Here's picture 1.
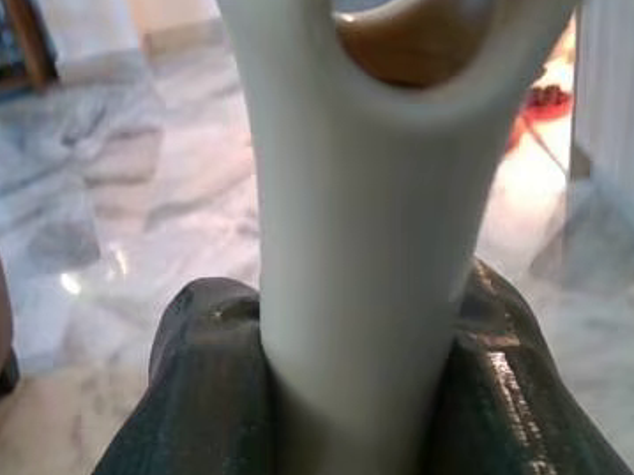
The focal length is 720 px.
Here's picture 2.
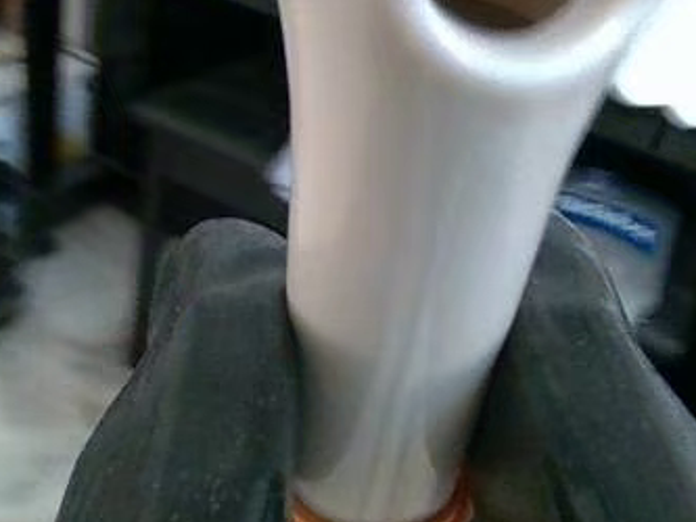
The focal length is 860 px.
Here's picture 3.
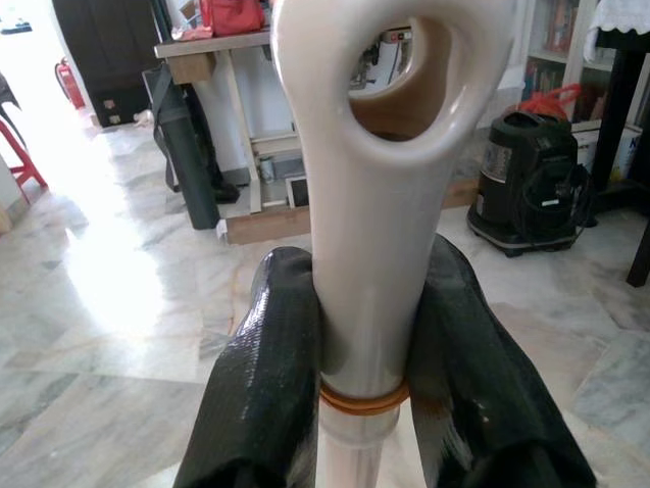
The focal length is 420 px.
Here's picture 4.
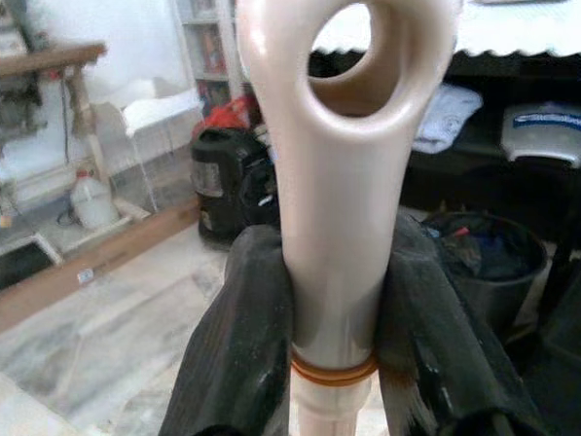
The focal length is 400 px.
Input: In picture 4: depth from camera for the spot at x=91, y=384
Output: approximately 1008 mm
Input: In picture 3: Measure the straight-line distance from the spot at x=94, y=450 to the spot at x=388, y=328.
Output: approximately 1092 mm
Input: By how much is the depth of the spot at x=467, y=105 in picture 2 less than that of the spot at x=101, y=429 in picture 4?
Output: 848 mm
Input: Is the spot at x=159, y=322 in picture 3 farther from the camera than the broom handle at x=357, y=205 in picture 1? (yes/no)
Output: yes
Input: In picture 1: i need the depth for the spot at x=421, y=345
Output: approximately 69 mm
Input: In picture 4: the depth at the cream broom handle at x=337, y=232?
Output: approximately 67 mm
